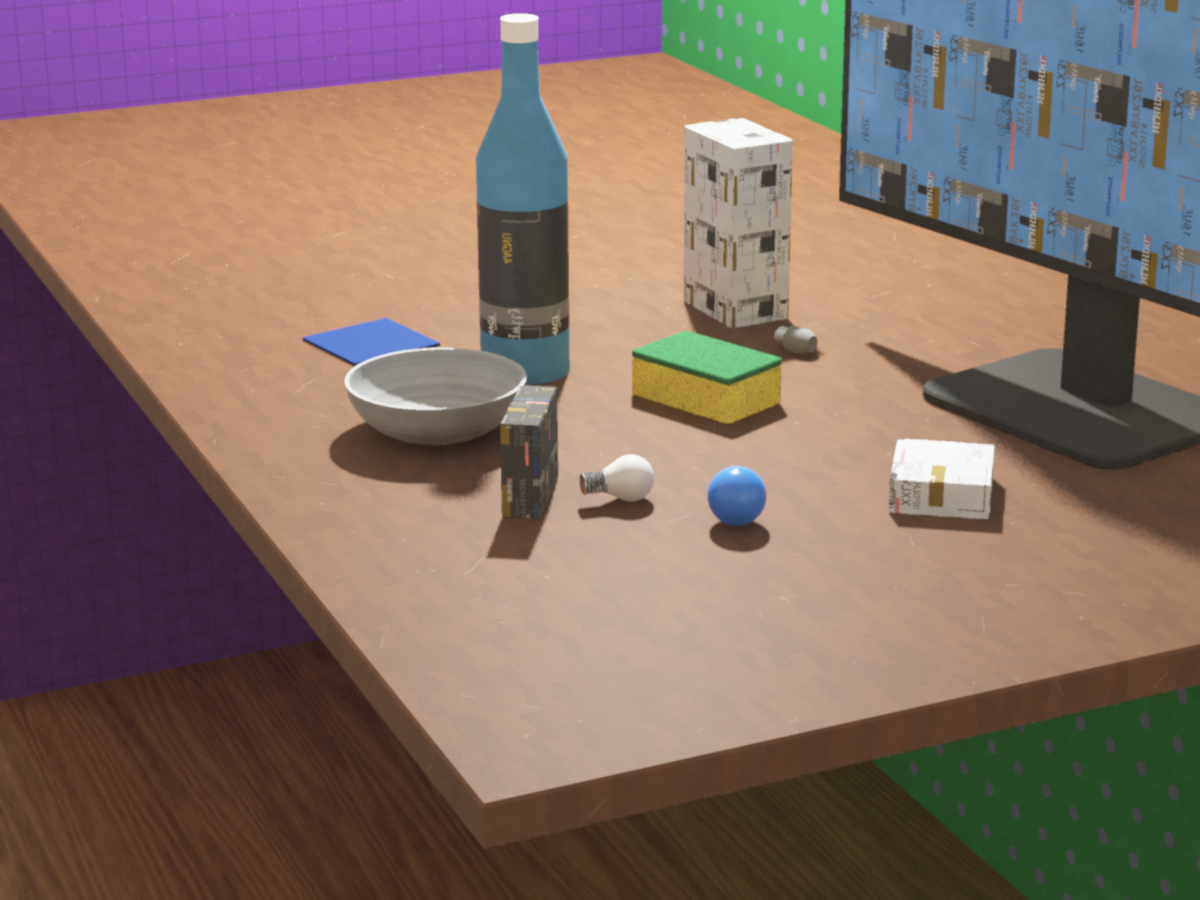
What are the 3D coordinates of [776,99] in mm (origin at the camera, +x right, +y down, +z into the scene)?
(213, -423, 2981)

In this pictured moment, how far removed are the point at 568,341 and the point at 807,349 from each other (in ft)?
0.684

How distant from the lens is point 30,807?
9.601ft

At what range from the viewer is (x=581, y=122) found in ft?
9.538

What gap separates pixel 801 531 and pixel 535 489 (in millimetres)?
195

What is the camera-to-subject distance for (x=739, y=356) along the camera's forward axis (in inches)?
79.19

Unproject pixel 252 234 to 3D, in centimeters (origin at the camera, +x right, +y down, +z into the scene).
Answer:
(-35.0, -21.7, 248.4)

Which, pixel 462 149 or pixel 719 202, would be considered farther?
pixel 462 149

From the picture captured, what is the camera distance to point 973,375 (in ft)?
6.740

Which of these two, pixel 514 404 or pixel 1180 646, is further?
pixel 514 404

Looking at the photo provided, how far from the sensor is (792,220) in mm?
2520

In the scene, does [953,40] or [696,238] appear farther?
[696,238]

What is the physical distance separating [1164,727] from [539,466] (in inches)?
36.23

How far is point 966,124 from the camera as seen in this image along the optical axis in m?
2.028

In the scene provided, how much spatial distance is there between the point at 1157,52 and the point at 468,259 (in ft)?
2.574

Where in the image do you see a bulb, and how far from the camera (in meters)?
[620, 479], 1.813 meters

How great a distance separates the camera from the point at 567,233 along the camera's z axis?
2.052 meters

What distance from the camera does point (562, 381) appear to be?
207.5 cm
